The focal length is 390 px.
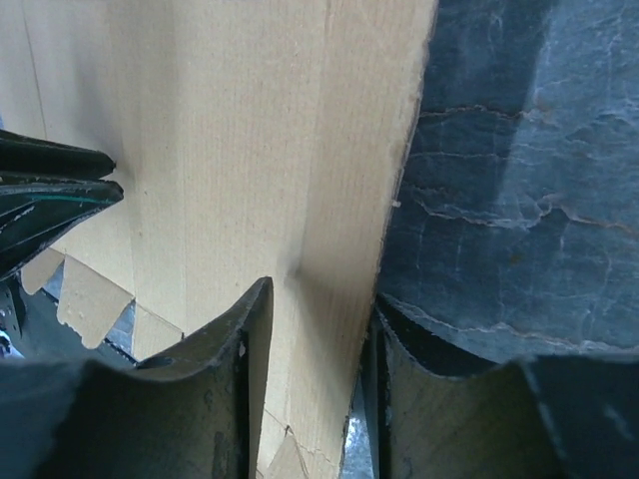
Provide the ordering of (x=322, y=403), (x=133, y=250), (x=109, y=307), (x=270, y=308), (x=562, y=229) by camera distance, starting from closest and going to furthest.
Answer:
1. (x=562, y=229)
2. (x=270, y=308)
3. (x=322, y=403)
4. (x=133, y=250)
5. (x=109, y=307)

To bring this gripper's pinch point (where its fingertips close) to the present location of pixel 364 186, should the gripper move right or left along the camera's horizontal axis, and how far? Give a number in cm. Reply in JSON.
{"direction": "right", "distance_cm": 1.8}

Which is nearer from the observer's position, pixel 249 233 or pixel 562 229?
pixel 562 229

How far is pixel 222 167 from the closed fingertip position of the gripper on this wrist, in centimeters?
6.9

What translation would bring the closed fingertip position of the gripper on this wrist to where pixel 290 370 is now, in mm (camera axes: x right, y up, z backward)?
(-10, -41, -28)

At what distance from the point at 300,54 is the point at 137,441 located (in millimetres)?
129

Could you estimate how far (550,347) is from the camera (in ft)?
0.398

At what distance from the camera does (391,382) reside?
0.255 ft

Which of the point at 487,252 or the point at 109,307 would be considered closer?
the point at 487,252

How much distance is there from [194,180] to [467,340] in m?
0.138

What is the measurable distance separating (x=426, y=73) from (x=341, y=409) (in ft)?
0.435

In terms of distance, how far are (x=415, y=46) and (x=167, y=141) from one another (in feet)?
0.418

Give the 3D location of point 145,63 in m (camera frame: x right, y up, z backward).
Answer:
(-0.082, 0.084, -0.184)

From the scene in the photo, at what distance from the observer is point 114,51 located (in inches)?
7.69

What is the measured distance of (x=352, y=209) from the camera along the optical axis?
0.138m

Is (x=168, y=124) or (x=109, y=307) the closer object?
(x=168, y=124)

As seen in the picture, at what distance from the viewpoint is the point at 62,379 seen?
3.3 cm

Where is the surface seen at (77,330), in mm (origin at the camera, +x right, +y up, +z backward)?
(-198, -75, -319)

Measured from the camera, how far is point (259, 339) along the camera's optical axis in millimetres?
112

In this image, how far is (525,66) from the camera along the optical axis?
104 millimetres

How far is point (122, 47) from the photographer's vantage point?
191 millimetres

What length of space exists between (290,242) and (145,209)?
10.4 centimetres

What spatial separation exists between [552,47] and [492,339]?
3.52 inches

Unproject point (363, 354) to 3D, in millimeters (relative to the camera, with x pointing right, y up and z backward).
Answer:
(15, -36, -124)

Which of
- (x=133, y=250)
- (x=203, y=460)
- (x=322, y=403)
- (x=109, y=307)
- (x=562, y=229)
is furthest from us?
(x=109, y=307)

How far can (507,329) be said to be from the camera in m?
0.127

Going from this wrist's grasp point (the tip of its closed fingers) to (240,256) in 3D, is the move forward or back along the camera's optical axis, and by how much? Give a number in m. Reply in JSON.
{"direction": "forward", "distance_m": 0.031}
